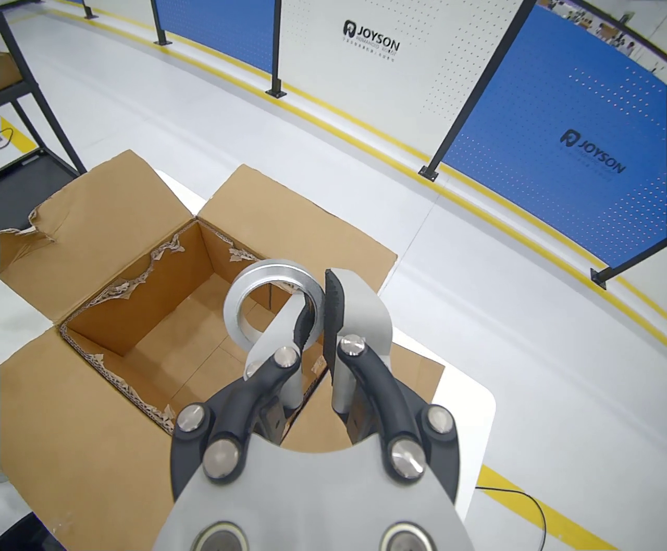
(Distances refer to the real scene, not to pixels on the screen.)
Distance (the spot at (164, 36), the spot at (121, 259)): 3.19 m
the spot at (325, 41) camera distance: 1.71 m
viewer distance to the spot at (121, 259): 0.33 m
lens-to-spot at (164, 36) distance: 2.17 m
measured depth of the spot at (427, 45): 1.44 m
